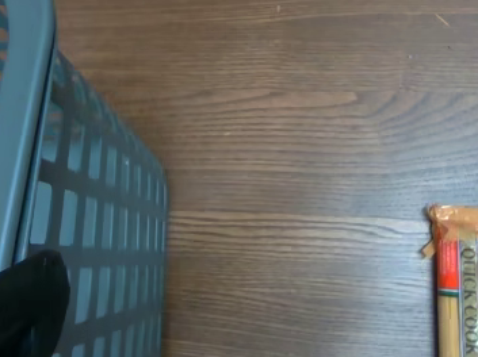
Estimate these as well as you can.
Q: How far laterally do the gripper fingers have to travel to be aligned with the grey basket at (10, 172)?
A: 9.6 cm to the left.
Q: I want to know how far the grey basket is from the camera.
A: 14.9 cm.
